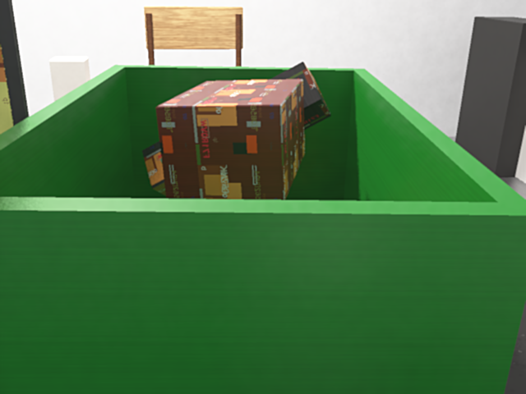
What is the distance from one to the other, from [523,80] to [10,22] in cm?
280.0

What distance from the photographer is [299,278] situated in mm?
222

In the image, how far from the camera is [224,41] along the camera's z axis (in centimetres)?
236.1

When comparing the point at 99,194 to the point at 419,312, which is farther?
the point at 99,194

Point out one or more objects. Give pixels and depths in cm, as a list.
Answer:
- box (233, 139): 35.3 cm

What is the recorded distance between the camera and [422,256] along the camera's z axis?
219mm

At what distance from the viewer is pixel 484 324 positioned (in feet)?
0.760

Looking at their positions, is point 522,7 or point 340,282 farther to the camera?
point 522,7

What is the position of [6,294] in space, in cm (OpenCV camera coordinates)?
(-10.6, 4.0, 22.3)

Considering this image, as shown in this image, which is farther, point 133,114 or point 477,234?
point 133,114

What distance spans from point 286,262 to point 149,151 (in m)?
0.339

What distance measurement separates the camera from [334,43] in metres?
3.259

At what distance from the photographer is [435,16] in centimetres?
330.6

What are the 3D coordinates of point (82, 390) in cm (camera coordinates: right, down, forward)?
(-8.1, 8.7, 24.2)

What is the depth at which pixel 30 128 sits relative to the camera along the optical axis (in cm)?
32.1

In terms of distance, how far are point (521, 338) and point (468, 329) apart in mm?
222

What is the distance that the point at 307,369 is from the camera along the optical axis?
0.239 metres

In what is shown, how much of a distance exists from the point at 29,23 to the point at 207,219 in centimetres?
313.3
